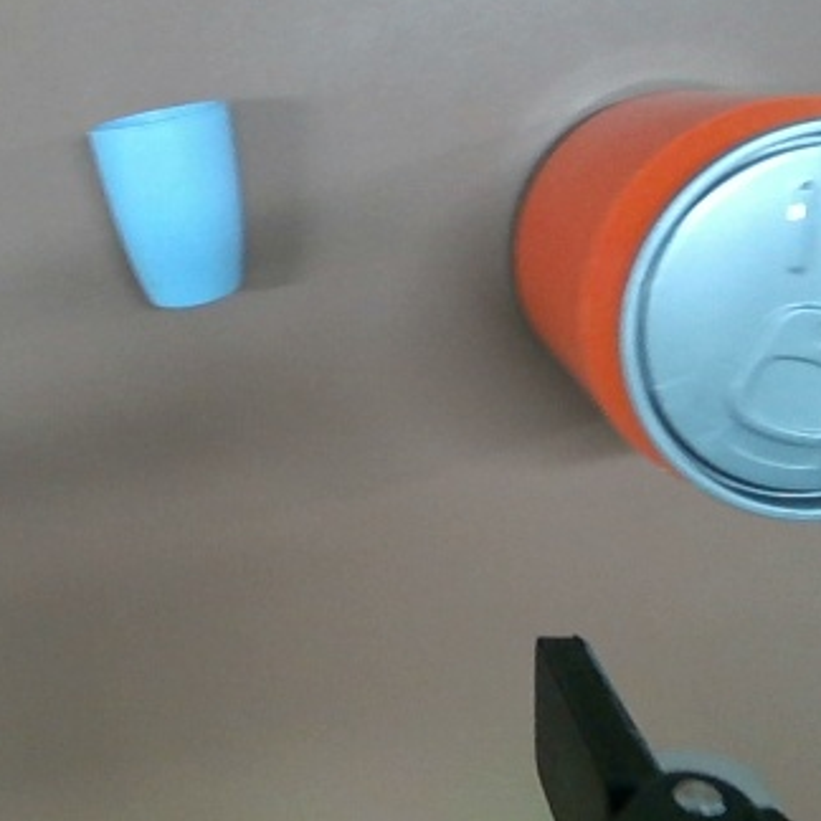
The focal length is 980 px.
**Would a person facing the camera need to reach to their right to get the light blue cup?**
yes

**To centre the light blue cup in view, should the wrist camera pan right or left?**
left

